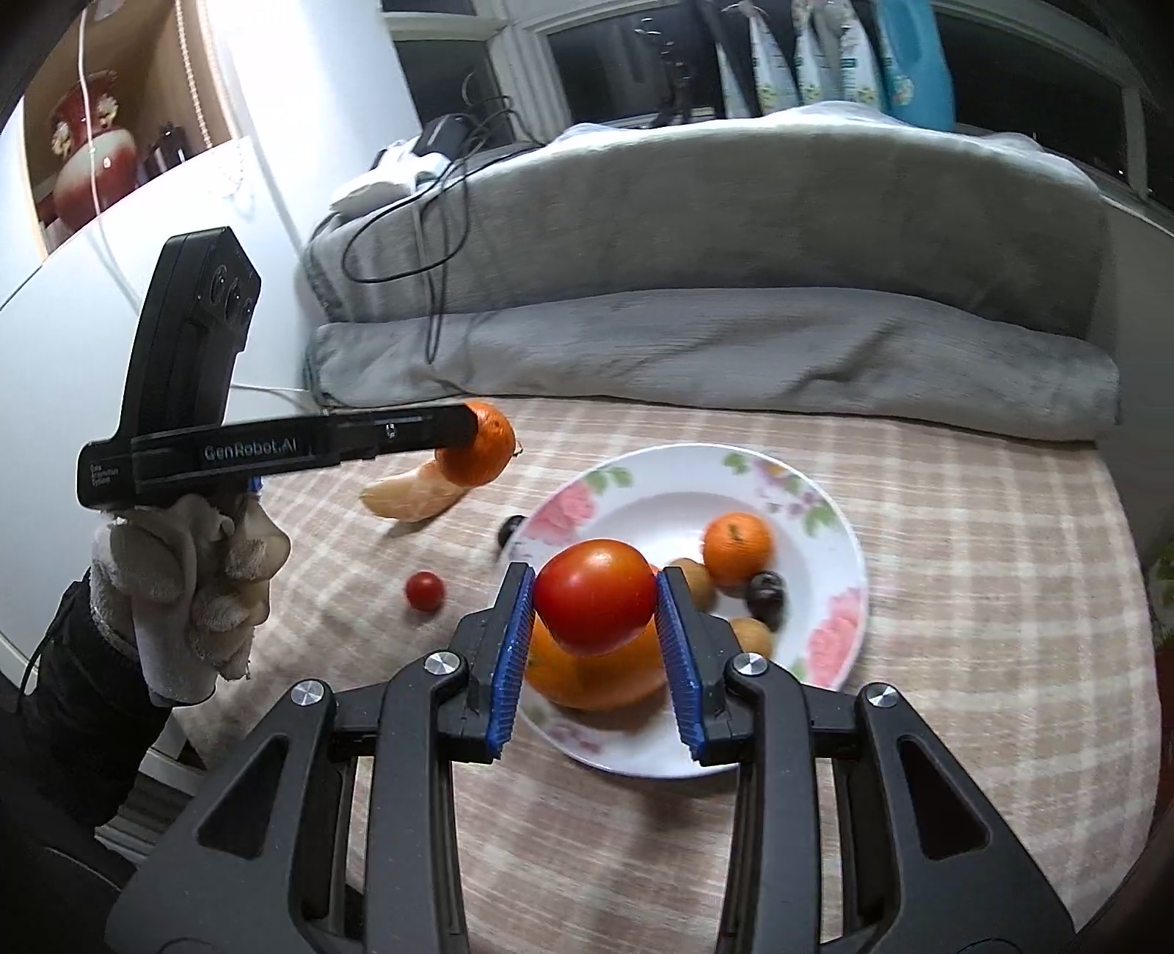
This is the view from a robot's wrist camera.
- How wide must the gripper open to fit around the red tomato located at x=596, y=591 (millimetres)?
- 32 mm wide.
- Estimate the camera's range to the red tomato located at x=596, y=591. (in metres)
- Somewhere near 0.110 m.
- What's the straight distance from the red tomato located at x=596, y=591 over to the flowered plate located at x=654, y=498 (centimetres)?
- Straight line: 14.9 cm.
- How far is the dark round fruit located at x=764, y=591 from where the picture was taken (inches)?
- I'd say 7.3 in.
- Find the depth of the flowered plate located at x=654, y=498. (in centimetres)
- 25.4 cm or so.
